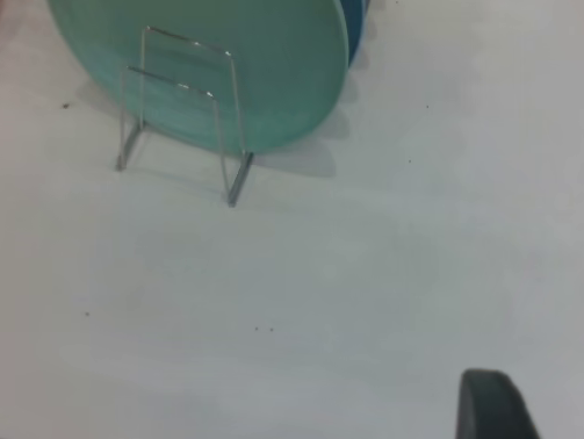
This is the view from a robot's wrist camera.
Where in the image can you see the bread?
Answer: I don't see any bread in this image.
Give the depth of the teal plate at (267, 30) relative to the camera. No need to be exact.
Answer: The camera is 45 cm from the teal plate at (267, 30).
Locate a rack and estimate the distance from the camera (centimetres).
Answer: (187, 40), 46 cm
